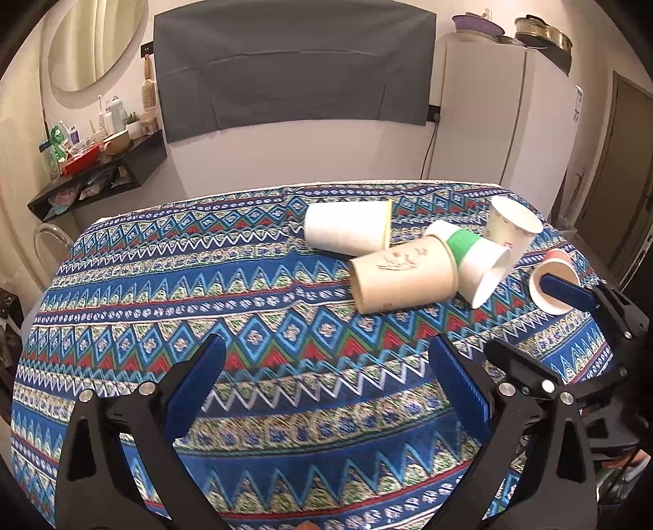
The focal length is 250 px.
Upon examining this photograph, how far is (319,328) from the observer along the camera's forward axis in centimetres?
22.2

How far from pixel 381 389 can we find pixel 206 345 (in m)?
0.141

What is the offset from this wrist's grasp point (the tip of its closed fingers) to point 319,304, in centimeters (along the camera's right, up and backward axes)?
(-0.6, -0.3, -11.2)

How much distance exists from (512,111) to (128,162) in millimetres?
1296

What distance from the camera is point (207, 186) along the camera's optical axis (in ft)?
3.278

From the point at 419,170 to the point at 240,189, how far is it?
88.3cm

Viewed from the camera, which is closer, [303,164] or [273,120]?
[273,120]

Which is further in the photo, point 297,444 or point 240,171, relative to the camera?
point 240,171

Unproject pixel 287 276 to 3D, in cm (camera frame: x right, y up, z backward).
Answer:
(-4.1, -1.1, -26.8)

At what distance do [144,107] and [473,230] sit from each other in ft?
3.819

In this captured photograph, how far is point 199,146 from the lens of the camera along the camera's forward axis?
2.839 feet

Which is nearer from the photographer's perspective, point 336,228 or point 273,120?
point 336,228

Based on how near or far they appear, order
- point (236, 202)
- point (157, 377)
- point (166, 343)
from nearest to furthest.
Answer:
point (157, 377) < point (166, 343) < point (236, 202)

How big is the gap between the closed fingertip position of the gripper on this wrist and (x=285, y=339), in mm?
92

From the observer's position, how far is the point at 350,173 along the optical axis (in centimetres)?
110.8

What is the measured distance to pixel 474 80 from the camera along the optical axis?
670 millimetres

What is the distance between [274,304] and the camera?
240mm

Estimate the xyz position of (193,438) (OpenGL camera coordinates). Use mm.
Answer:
(-100, -131, -137)

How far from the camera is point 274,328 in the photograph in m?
0.221

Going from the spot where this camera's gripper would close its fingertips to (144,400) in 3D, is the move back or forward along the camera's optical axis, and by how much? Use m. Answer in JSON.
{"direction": "back", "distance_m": 0.075}

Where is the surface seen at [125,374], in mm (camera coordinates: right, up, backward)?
(-189, -103, -164)

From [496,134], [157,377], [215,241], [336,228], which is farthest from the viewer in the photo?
[496,134]

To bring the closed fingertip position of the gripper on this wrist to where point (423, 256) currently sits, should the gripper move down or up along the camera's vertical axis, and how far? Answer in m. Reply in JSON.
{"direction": "up", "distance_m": 0.043}

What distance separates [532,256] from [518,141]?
23.09 inches

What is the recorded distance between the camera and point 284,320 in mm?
226

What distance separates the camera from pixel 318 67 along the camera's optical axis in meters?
0.753

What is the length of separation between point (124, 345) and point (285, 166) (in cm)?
98.0
